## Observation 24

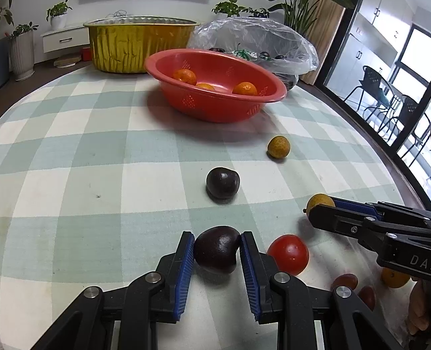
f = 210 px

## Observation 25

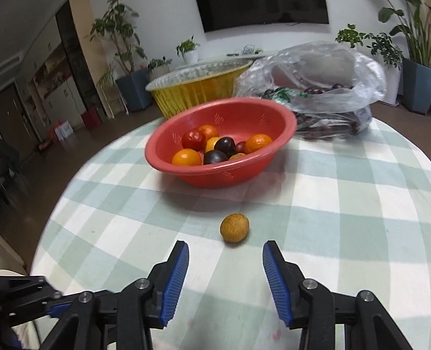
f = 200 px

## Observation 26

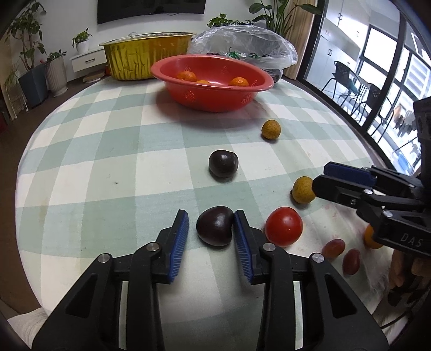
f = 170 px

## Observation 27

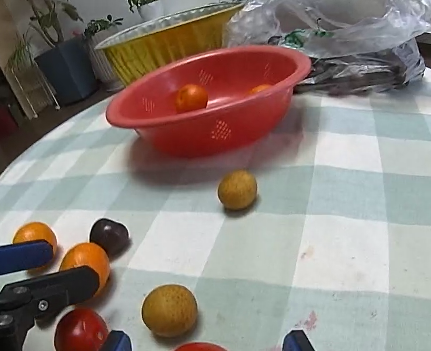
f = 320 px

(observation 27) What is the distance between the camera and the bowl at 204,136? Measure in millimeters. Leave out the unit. 254
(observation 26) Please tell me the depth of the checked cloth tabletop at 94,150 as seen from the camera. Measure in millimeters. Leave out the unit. 165
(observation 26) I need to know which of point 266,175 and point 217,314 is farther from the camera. point 266,175
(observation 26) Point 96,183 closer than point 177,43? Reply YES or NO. YES.
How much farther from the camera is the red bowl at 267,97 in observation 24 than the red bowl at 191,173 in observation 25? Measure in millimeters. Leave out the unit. 29
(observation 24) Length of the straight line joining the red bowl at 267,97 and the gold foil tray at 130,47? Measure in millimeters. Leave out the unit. 248
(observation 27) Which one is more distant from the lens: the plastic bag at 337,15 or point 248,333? plastic bag at 337,15
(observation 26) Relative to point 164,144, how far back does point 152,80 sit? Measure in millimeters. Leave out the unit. 125
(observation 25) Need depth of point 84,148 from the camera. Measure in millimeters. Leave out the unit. 2137
